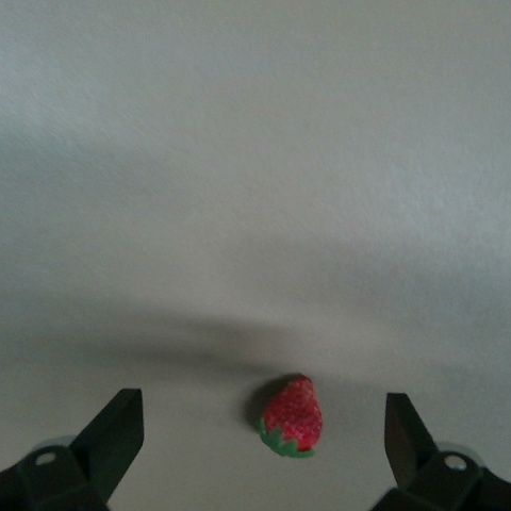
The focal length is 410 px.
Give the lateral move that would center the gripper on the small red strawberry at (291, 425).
1.0cm right

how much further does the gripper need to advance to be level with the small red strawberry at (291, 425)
2.4cm

